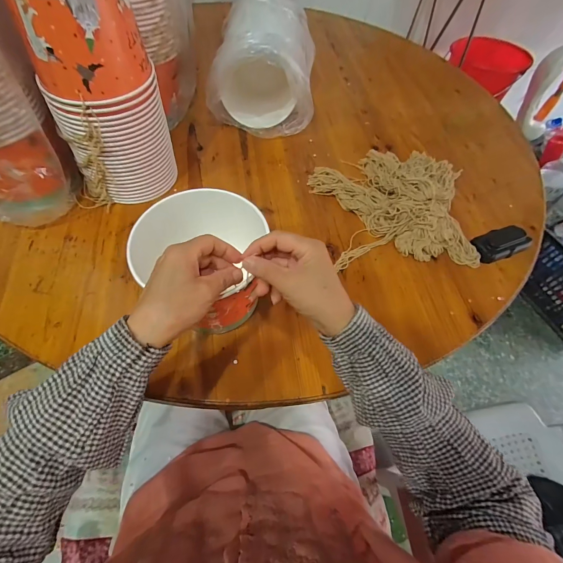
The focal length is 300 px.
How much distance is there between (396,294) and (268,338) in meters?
0.223

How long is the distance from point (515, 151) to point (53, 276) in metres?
0.984

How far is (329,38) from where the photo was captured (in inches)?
38.09

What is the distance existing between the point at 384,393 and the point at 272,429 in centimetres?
31.5

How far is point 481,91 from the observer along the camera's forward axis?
87.1cm

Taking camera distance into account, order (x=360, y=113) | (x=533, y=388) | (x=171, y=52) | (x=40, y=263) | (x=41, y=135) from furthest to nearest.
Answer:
(x=533, y=388)
(x=360, y=113)
(x=171, y=52)
(x=40, y=263)
(x=41, y=135)

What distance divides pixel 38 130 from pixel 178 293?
377mm

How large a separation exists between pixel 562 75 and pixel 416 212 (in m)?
1.178

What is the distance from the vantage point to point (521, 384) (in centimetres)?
125.1

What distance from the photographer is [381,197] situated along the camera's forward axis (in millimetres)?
578

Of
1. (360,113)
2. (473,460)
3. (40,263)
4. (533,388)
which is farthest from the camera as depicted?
(533,388)

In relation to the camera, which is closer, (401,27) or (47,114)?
(47,114)

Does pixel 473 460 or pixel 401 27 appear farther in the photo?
pixel 401 27

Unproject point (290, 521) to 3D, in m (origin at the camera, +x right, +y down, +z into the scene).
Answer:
(0.009, 0.291, 0.364)

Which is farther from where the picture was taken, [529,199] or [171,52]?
[529,199]

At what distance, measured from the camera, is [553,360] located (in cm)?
132.1

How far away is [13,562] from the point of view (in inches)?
8.00

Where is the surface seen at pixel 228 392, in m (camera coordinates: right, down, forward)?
(-0.071, 0.146, 0.392)

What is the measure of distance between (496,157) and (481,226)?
0.231 metres

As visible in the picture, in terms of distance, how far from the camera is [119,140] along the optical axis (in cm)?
45.5

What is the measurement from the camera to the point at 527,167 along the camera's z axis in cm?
71.3

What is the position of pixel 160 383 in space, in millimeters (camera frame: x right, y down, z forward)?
(-161, 135, 388)

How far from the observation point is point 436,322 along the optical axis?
48.0 cm
